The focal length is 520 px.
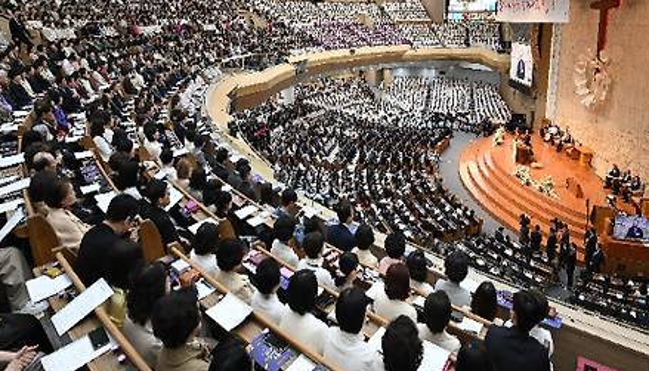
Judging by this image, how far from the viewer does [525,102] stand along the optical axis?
994 inches

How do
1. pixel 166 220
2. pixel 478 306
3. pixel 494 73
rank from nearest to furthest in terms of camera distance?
pixel 478 306 < pixel 166 220 < pixel 494 73

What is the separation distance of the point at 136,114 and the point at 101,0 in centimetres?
1350

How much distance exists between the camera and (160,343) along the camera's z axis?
289 centimetres

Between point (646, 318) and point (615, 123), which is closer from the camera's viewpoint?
point (646, 318)

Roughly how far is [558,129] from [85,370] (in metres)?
19.0

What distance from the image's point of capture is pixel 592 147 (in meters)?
16.3

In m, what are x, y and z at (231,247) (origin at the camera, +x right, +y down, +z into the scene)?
(-0.67, 0.45, 3.87)

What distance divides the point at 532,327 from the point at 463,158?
1663cm

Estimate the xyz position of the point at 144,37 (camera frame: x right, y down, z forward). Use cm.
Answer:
(-673, -557, 2014)

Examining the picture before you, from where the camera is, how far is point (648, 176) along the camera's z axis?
1276cm

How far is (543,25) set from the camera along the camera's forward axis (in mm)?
20234

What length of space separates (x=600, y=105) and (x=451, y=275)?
45.9 feet

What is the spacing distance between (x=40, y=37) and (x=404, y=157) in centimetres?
1152

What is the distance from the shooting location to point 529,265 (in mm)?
9363

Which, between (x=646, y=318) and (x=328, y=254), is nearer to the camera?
(x=328, y=254)

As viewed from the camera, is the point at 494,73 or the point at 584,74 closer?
the point at 584,74

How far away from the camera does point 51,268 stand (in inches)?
144

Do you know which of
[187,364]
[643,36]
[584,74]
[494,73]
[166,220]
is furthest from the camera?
[494,73]

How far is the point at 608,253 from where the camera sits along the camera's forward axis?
10.4 meters

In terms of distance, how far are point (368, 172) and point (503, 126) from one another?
31.6ft

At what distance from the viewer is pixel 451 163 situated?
1987 cm

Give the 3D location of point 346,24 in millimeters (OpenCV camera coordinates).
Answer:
(1777, -12411, 40041)
